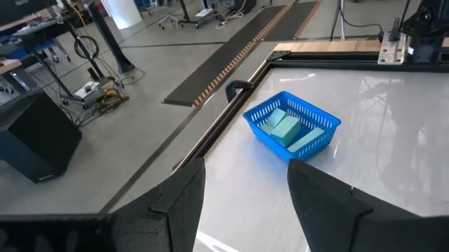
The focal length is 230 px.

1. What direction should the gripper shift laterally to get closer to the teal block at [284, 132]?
right
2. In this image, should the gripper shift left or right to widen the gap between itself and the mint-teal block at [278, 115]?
left
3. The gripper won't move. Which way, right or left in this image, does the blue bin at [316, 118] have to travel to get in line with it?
left
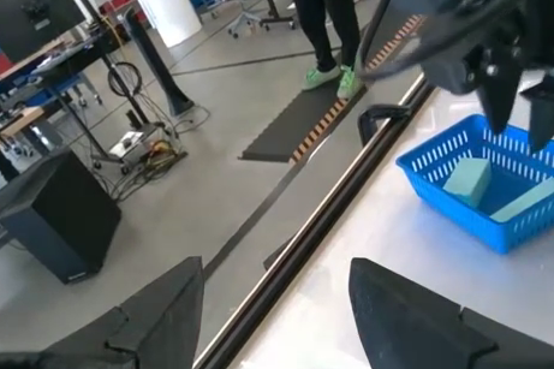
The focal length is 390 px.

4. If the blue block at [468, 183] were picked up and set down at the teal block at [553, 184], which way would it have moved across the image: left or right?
right
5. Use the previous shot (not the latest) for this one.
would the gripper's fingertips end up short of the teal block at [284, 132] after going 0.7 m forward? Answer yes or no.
No.
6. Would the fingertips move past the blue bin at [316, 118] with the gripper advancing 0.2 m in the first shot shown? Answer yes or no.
No.
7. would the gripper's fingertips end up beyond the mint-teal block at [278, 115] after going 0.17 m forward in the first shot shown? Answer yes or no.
No.
